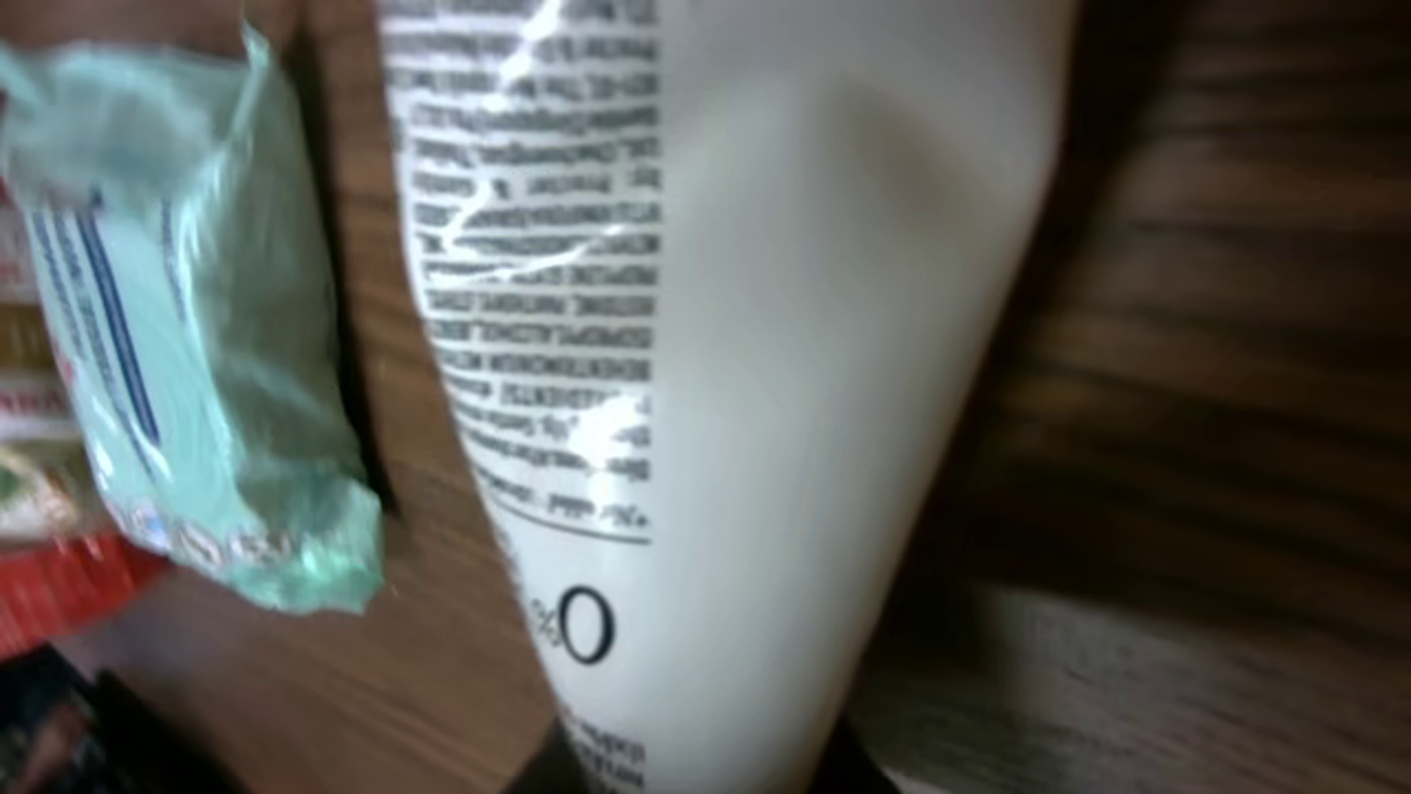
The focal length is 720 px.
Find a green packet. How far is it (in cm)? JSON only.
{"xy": [155, 166], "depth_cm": 12.3}
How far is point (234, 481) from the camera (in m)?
0.142
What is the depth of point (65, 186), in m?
0.128
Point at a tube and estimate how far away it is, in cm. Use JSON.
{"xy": [722, 184], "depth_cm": 4.7}
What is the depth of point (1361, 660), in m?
0.072
